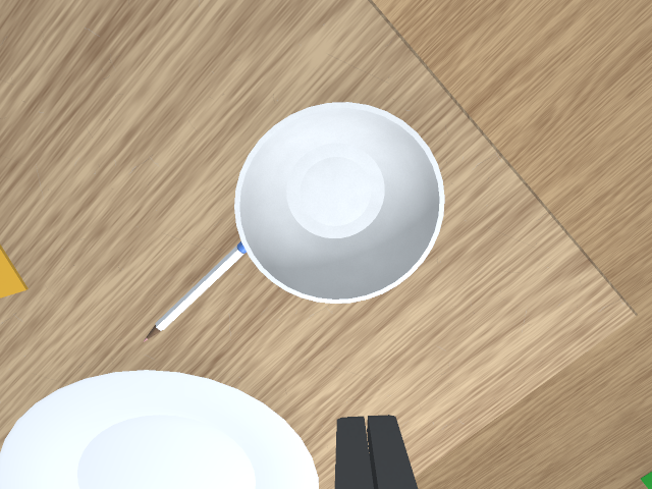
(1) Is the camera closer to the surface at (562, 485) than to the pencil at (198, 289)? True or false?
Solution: False.
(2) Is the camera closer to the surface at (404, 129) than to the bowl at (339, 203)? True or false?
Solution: True.
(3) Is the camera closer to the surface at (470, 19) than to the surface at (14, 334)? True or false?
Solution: False.
